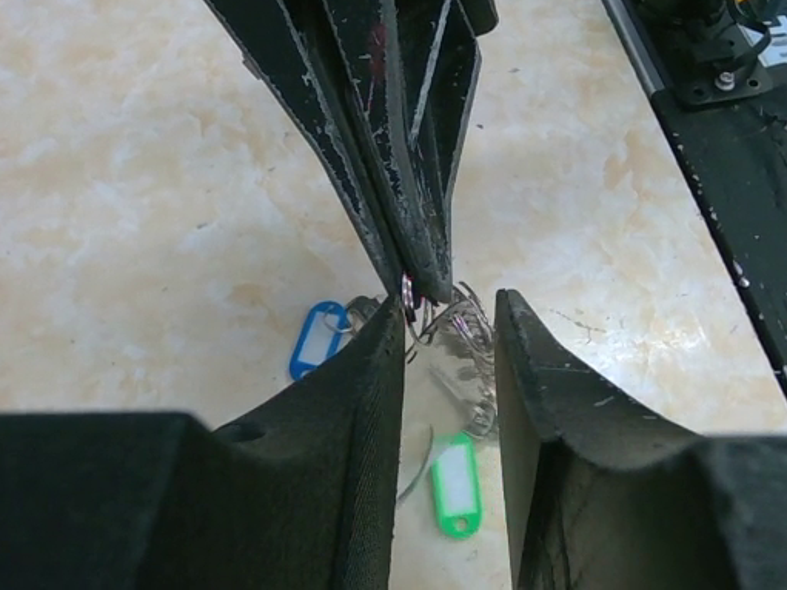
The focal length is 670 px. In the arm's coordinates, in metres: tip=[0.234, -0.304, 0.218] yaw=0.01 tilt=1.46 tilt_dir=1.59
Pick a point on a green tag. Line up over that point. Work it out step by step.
Green tag: pixel (458, 498)
Going straight down, the gripper lands at: (469, 494)
Error right in the image: about -0.005 m
Error up in the image: about -0.001 m
Image right, in the arm's axes = (cos(yaw), sin(yaw)) = (cos(0.01), sin(0.01)) = (1.000, 0.010)
Image up, in the arm's axes = (-sin(yaw), cos(yaw)) = (-0.010, 1.000)
Move = error right * image right + error up * image up = -0.005 * (1.000, 0.010) + (-0.001) * (-0.010, 1.000) = (-0.005, -0.001) m
Goal = tip + move = (0.234, -0.304) + (-0.005, -0.001) = (0.229, -0.305) m
Length of the move = sqrt((-0.005)^2 + (-0.001)^2) = 0.005 m
Already lined up (within 0.02 m)? 0.005 < 0.02, so yes
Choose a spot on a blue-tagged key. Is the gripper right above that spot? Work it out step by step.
Blue-tagged key: pixel (325, 327)
Going straight down, the gripper lands at: (469, 494)
Error right in the image: about -0.078 m
Error up in the image: about 0.088 m
Image right, in the arm's axes = (cos(yaw), sin(yaw)) = (cos(0.01), sin(0.01)) = (1.000, 0.010)
Image up, in the arm's axes = (-sin(yaw), cos(yaw)) = (-0.010, 1.000)
Move = error right * image right + error up * image up = -0.078 * (1.000, 0.010) + 0.088 * (-0.010, 1.000) = (-0.079, 0.087) m
Goal = tip + move = (0.234, -0.304) + (-0.079, 0.087) = (0.155, -0.217) m
Length of the move = sqrt((-0.079)^2 + 0.087^2) = 0.118 m
Lined up (within 0.02 m)? 0.118 >= 0.02, so no
